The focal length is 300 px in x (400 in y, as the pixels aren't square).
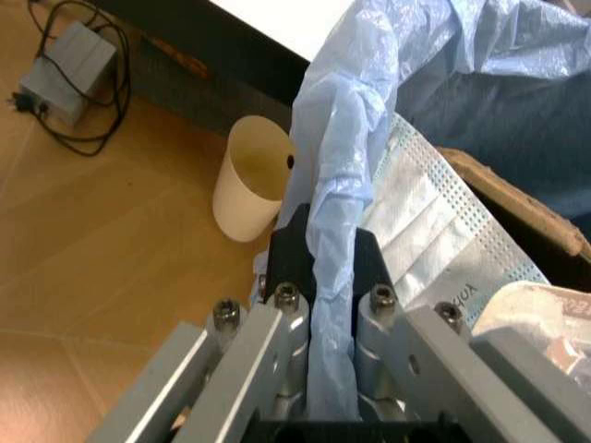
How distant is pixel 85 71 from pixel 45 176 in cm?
25.9

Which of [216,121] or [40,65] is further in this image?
[216,121]

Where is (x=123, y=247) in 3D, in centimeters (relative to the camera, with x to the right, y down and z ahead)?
(-45.3, 5.0, 79.4)

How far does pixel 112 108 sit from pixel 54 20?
267 mm

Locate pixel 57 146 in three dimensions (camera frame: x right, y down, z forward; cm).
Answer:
(-63.6, -15.5, 80.1)

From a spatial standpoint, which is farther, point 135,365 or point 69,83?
point 69,83

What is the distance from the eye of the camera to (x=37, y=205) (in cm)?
73.1

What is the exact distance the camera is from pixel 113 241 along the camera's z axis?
0.786 meters

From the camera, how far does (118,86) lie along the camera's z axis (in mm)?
943

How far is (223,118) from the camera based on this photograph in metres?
1.039

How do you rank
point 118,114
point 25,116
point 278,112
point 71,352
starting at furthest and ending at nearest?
point 278,112 > point 118,114 > point 25,116 > point 71,352

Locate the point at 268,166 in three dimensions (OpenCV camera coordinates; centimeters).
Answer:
(-8.0, -13.5, 96.0)

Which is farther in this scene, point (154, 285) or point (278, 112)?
point (278, 112)

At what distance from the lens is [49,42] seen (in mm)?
878

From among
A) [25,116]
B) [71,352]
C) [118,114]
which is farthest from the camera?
[118,114]

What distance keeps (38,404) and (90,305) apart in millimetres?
172

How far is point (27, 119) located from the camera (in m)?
0.785

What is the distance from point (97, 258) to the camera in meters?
0.755

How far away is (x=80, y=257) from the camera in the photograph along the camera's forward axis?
2.420 feet

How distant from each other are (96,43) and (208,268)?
61.5 centimetres

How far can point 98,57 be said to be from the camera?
889 millimetres

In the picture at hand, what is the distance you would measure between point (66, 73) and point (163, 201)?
1.200ft

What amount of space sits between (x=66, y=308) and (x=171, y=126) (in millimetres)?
510
